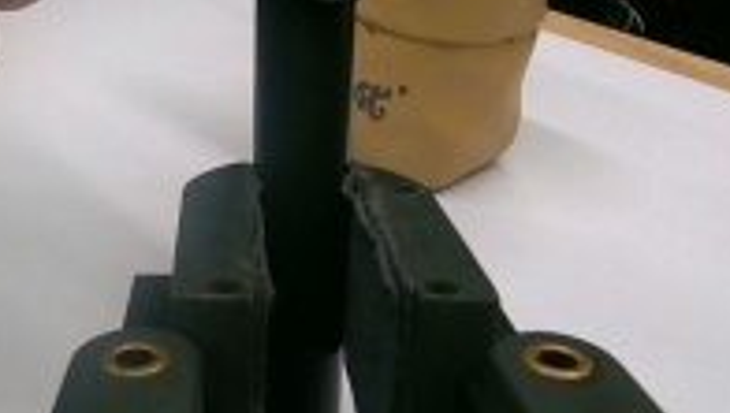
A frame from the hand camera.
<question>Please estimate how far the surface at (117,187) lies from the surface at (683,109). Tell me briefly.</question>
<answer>The distance is about 10 inches.</answer>
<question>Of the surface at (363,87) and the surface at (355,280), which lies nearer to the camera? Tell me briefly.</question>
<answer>The surface at (355,280) sits closer.</answer>
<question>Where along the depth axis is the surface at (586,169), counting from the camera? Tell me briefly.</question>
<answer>Maybe 13 inches.</answer>
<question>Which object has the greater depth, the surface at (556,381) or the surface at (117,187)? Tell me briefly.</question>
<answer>The surface at (117,187) is further away.</answer>
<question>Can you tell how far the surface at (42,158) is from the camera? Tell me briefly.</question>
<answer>It's roughly 11 inches from the lens.</answer>
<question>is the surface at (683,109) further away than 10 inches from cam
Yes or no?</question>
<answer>Yes.</answer>
